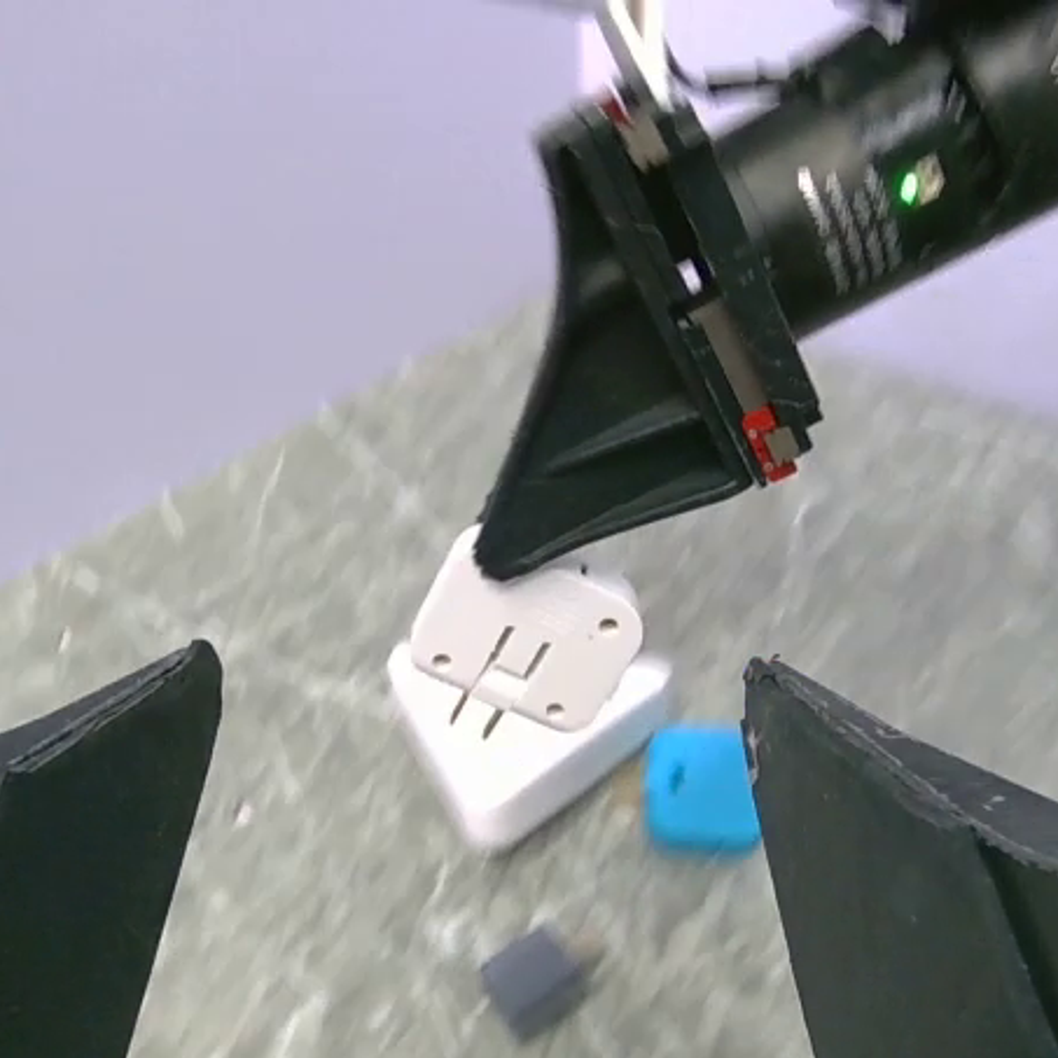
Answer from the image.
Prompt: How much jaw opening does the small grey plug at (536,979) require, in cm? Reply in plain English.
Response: The span of the small grey plug at (536,979) from edge to edge is 3.9 cm.

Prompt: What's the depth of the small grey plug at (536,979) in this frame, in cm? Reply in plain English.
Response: The small grey plug at (536,979) is at a depth of 36.0 cm.

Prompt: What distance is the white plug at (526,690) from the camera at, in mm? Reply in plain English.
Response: The white plug at (526,690) appears at a camera distance of 292 mm.

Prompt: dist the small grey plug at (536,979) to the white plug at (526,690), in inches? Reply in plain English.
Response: The distance from the small grey plug at (536,979) to the white plug at (526,690) is 5.6 in.

